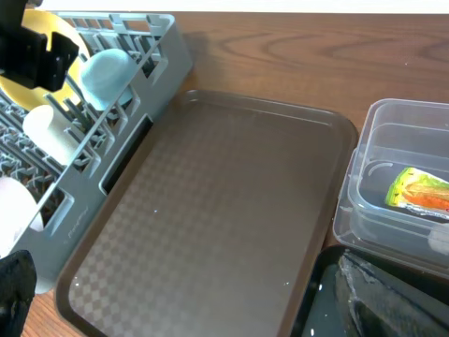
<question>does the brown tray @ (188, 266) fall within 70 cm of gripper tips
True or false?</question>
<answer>True.</answer>
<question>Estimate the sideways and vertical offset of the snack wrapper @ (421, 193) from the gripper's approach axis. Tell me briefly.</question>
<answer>Go 25.9 cm right and 9.0 cm down.</answer>
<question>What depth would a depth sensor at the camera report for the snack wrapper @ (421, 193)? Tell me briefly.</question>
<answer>I'd say 32.5 cm.</answer>
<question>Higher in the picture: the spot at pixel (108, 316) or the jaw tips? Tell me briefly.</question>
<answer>The jaw tips are higher in the picture.</answer>
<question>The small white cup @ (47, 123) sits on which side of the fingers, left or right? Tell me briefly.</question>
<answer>I'd say left.</answer>
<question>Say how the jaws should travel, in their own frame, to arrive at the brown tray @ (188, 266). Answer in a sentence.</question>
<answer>The gripper should go 0.8 cm right, 20.4 cm down and 22.8 cm forward.</answer>
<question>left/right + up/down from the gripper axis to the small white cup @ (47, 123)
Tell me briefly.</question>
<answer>Go 20.5 cm left and 5.8 cm down.</answer>
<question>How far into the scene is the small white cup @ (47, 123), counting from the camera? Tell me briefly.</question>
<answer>About 45.8 cm from the camera.</answer>
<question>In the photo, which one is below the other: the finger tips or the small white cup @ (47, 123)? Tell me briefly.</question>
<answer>In the photo, the finger tips are below the small white cup @ (47, 123).</answer>
